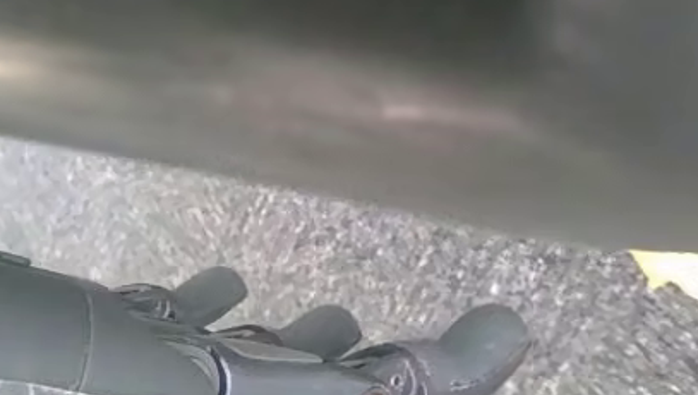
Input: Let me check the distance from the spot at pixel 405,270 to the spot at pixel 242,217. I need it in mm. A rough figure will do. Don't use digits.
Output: Two hundred ninety-four millimetres.
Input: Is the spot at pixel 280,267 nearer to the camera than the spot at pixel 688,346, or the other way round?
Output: The spot at pixel 688,346.
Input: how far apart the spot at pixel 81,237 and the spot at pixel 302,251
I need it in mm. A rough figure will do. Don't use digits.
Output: Six hundred twenty-two millimetres.
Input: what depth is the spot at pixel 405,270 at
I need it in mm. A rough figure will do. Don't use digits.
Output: Seven hundred seventy-eight millimetres.
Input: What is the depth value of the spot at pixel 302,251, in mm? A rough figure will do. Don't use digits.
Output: Eight hundred ninety-six millimetres.
